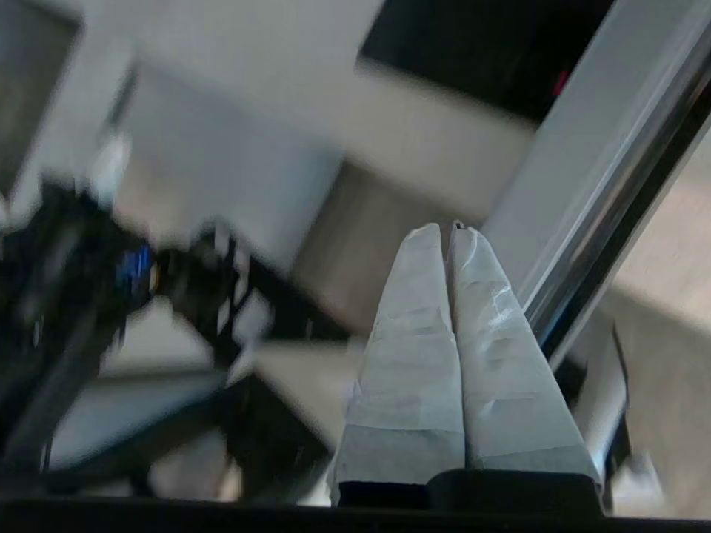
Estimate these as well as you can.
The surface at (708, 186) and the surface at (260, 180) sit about 102.7 cm from each other.
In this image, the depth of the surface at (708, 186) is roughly 37.7 cm.
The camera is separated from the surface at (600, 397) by 88.8 cm.
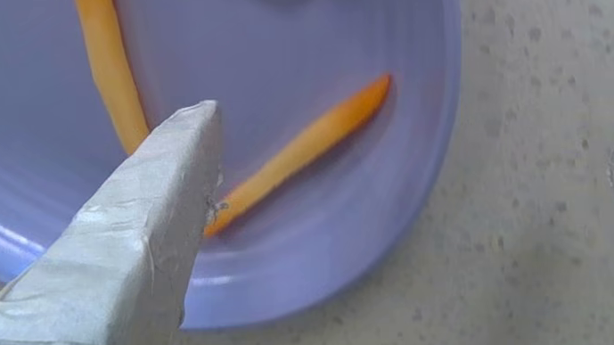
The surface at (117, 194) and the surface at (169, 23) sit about 6.4 cm from each other.
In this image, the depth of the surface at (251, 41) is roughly 14.9 cm.
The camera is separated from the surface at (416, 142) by 14.6 cm.
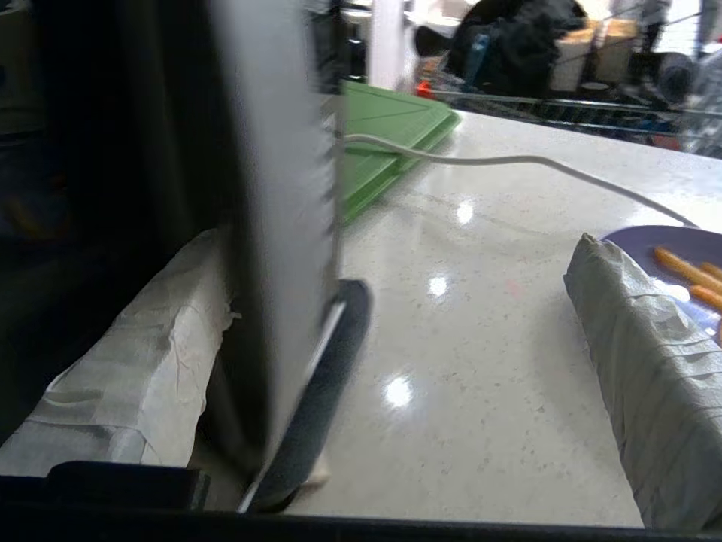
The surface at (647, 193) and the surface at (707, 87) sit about 61.3 cm from each other.
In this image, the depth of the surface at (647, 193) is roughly 49.1 cm.
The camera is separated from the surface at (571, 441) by 26.1 cm.
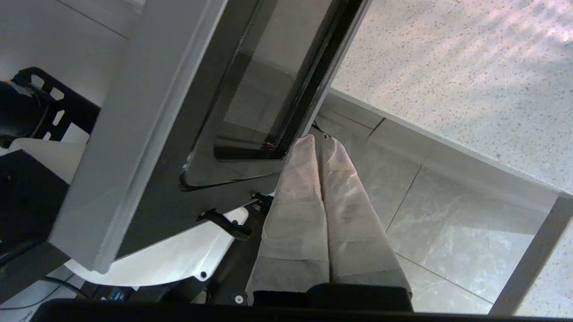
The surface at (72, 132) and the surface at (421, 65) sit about 55.8 cm from each other.
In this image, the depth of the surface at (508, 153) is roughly 33.2 cm.
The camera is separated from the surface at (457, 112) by 34.2 cm.
